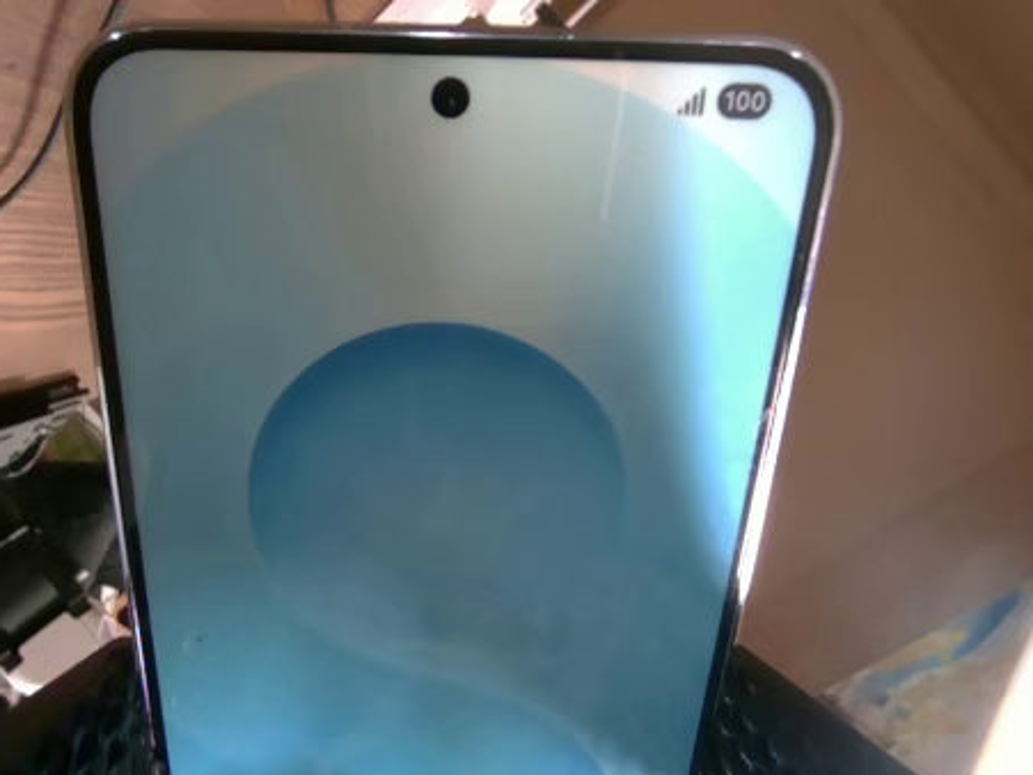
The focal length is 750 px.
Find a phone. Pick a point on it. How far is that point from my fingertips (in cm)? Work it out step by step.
Where the fingertips would meet: at (422, 677), depth ≈ 9.5 cm
Phone: at (452, 239), depth ≈ 7.4 cm
Ahead = object depth - fingertip depth = 7.4 - 9.5 = -2.1 cm
Right of the fingertips ≈ 0.3 cm
Down from the fingertips ≈ -5.1 cm
Distance = √(ahead² + right² + down²) = √((-2.1)² + 0.3² + (-5.1)²) = 5.5 cm
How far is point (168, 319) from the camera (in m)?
0.078
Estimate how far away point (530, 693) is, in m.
0.093
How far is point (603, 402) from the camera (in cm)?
7.9
